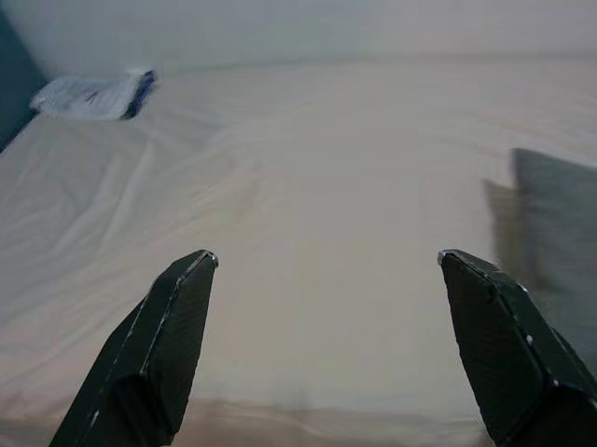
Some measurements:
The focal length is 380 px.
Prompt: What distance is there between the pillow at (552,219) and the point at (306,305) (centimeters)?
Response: about 29.1 centimeters

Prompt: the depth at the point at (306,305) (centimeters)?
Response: about 47.0 centimeters

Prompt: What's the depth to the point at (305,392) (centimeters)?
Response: about 40.9 centimeters

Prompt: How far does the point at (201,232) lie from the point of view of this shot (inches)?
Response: about 22.7 inches

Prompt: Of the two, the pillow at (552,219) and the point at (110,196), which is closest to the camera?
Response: the pillow at (552,219)

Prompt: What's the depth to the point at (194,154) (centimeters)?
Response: about 75.0 centimeters

